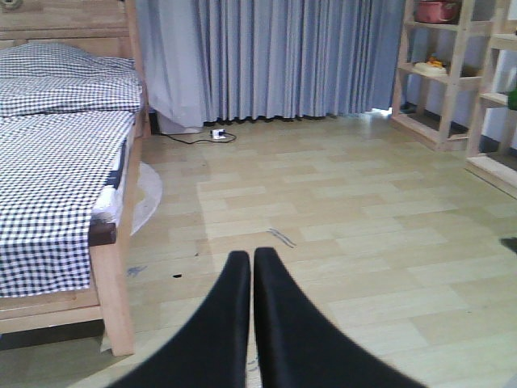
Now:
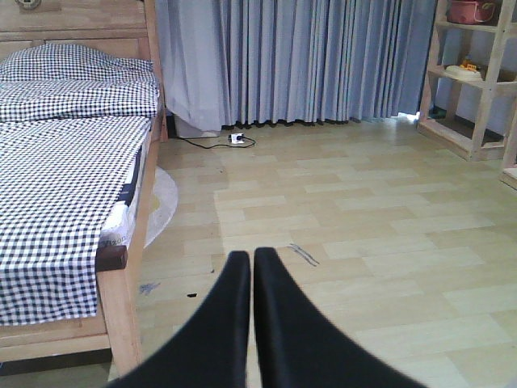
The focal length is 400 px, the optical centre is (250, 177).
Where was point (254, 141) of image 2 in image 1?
[235, 136]
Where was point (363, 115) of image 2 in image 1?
[339, 111]
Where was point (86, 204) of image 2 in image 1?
[76, 188]
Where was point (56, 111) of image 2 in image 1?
[42, 106]
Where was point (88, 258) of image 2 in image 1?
[81, 233]
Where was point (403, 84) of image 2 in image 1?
[376, 81]
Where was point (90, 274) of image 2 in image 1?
[83, 248]
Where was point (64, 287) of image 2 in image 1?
[59, 260]
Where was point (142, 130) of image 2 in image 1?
[126, 123]
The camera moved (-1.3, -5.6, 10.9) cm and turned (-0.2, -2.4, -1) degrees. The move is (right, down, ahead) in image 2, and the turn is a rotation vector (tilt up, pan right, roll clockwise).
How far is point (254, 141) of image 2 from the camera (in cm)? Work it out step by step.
Same point in image 1: (235, 136)
Lens distortion: small
Corrected for the turn = (235, 136) rotated by (0.2, 2.4, 1) degrees = (252, 135)
Disparity in y = 135 - 141 = -6 px, too small to triangulate
Depth ≈ 280.6 cm
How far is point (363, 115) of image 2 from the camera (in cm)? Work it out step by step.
Same point in image 1: (339, 111)
Lens distortion: small
Corrected for the turn = (339, 111) rotated by (0.2, 2.4, 1) degrees = (358, 111)
Disparity in x = 358 - 363 = -5 px, too small to triangulate
Depth ≈ 342.3 cm
